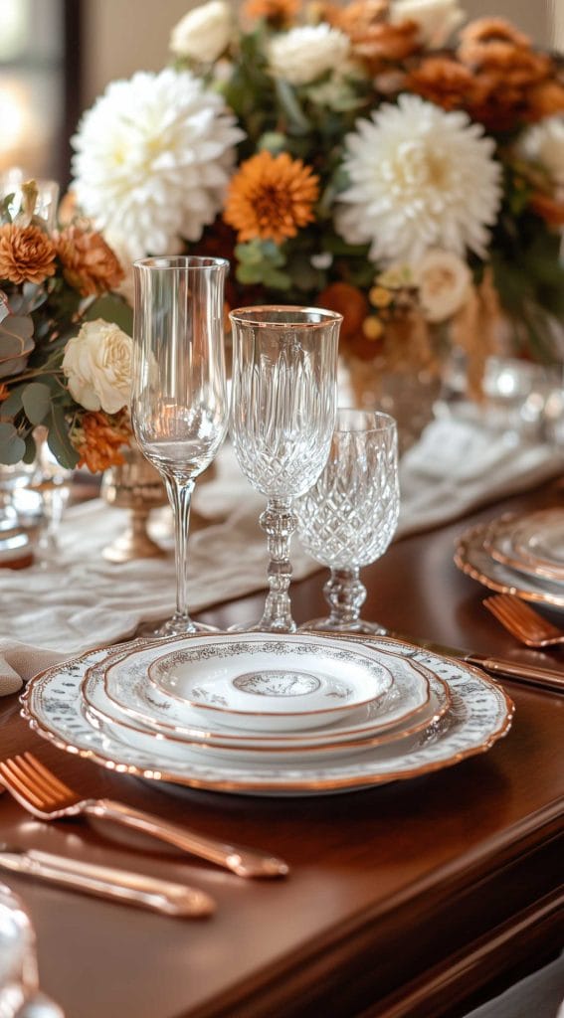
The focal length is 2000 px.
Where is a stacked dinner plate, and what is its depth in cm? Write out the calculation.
Position in the image: (267, 711)
Edges: (23, 703), (511, 715)
Apparent span = √((511 - 23)² + (715 - 703)²) = 488 px
True span ≈ 26.9 cm
Depth = focal length × true span / apparent span = 2000 × 26.9 / 488 = 110.2 cm
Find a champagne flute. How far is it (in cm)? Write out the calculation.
Position in the image: (180, 387)
Edges: (177, 255), (180, 631)
Apparent span = √((180 - 177)² + (631 - 255)²) = 376 px
True span ≈ 23.9 cm
Depth = focal length × true span / apparent span = 2000 × 23.9 / 376 = 127.1 cm
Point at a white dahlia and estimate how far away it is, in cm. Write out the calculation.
Position in the image: (154, 160)
Edges: (125, 252), (182, 73)
Apparent span = √((182 - 125)² + (252 - 73)²) = 188 px
True span ≈ 15.0 cm
Depth = focal length × true span / apparent span = 2000 × 15.0 / 188 = 159.6 cm
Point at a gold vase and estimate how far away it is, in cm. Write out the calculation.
Position in the image: (138, 502)
Edges: (132, 560), (133, 446)
Apparent span = √((133 - 132)² + (560 - 446)²) = 114 px
True span ≈ 9.0 cm
Depth = focal length × true span / apparent span = 2000 × 9.0 / 114 = 157.9 cm
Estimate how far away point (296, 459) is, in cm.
126.8
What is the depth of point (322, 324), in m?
1.239
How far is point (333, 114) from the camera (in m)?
1.675
